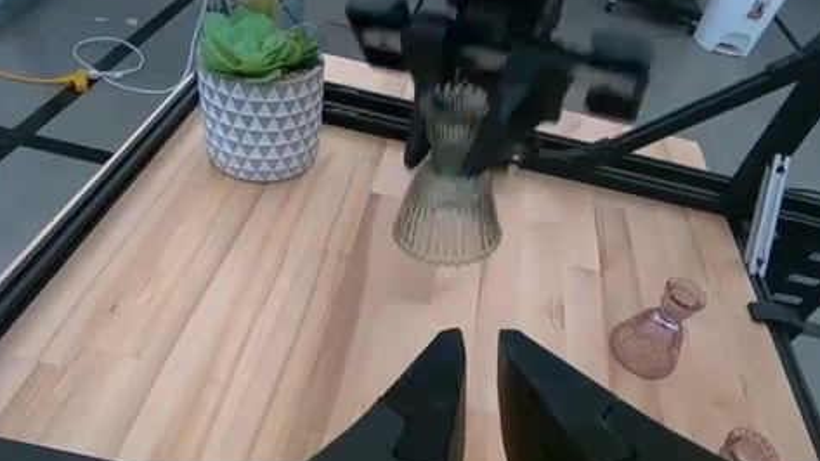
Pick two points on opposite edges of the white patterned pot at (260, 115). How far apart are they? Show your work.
True size ≈ 12.3 cm
Edges: (205, 126), (321, 122)
Apparent size = √((321 − 205)² + (126 − 122)²) = 116 px
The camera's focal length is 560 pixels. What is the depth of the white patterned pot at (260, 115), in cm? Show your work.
Depth = focal length × true size ÷ apparent size = 560 × 12.3 ÷ 116 = 59.4 cm
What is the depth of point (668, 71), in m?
3.13
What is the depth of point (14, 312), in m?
0.47
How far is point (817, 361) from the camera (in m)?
1.80
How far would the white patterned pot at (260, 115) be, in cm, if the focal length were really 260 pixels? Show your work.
Depth = focal length × true size ÷ apparent size = 260 × 12.3 ÷ 116 = 27.6 cm
